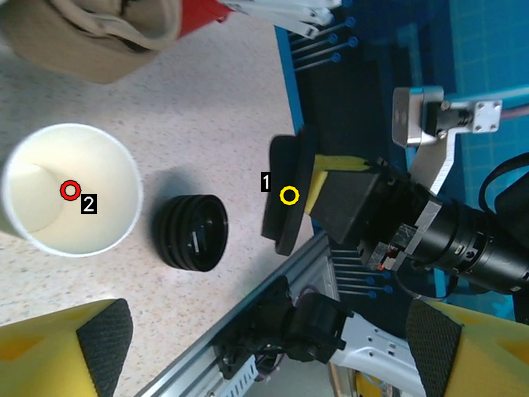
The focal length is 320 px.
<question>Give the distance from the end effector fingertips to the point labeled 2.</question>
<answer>around 27.6 cm</answer>
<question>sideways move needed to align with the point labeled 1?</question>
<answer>right: 1.2 cm</answer>
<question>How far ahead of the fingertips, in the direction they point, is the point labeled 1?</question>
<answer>around 10.1 cm</answer>
